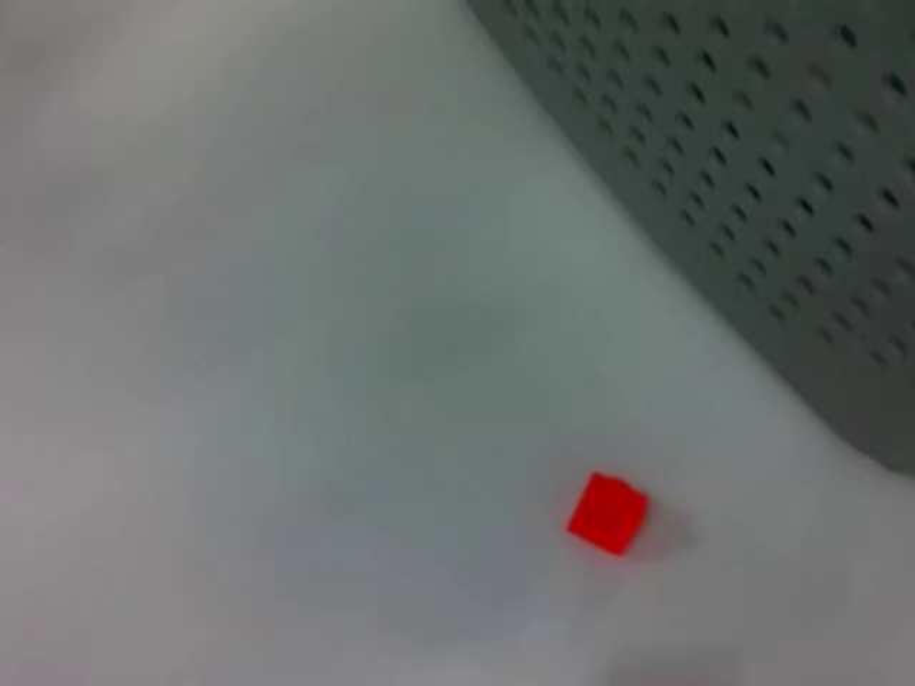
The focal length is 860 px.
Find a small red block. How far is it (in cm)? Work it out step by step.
Pixel: (611, 510)
Endpoints: (594, 543), (625, 482)
Size in pixels = √((625 - 594)² + (543 - 482)²) = 68 px
Actual size ≈ 1.8 cm
Distance = focal length · actual size / size in pixels = 860 · 1.8 / 68 = 22.8 cm
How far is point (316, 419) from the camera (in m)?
0.246
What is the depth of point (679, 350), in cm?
24.5
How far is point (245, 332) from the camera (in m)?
0.254
